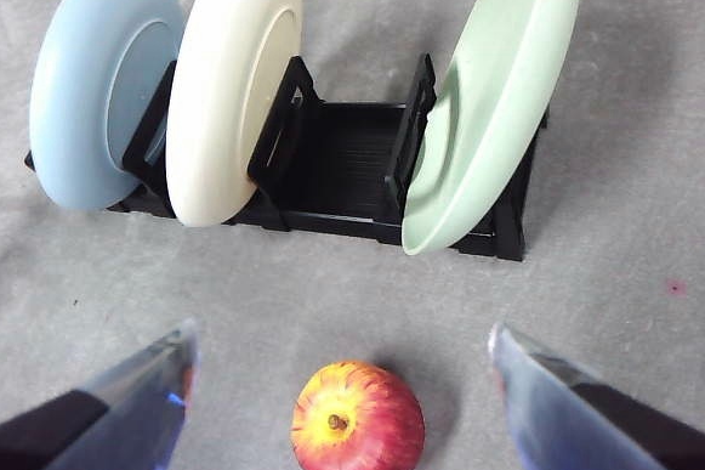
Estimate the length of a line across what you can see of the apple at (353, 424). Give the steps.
Physical span ≈ 7.2 cm
Edges: (292, 421), (425, 429)
Span in the image = √((425 − 292)² + (429 − 421)²) = 133 px
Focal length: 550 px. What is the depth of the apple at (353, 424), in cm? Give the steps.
Depth = focal length × physical span / span in the image = 550 × 7.2 / 133 = 29.8 cm
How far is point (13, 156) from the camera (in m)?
0.594
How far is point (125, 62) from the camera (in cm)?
37.7
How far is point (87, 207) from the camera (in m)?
0.415
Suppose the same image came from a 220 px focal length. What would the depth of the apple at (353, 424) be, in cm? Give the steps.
Depth = focal length × physical span / span in the image = 220 × 7.2 / 133 = 11.9 cm
